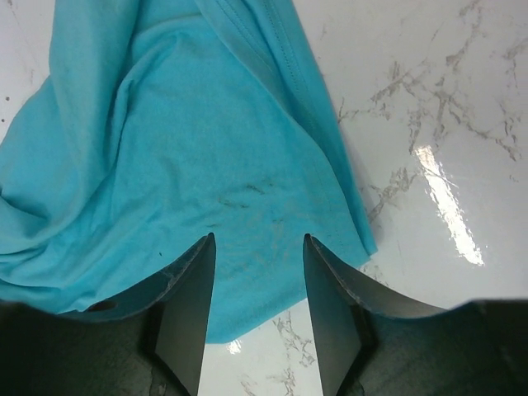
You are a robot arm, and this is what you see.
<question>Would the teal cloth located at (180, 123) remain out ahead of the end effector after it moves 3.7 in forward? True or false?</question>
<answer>true</answer>
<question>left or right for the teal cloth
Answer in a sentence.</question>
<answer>With the gripper as reference, the teal cloth sits to the left.</answer>
